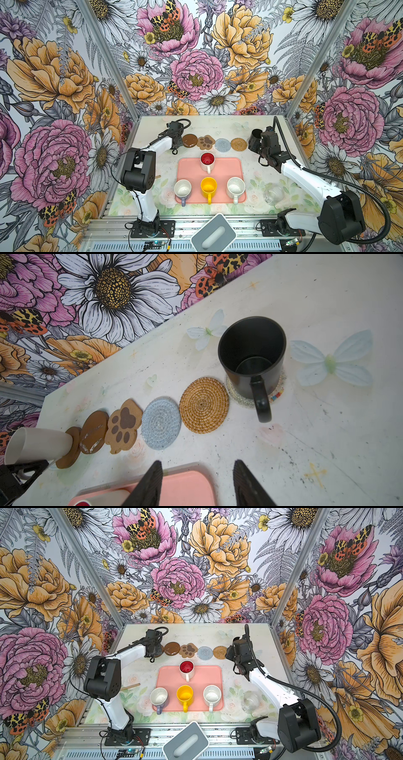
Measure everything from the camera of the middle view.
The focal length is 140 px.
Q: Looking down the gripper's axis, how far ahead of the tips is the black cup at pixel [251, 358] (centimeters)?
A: 18.6 centimeters
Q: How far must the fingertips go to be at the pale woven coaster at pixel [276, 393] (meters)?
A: 0.198 meters
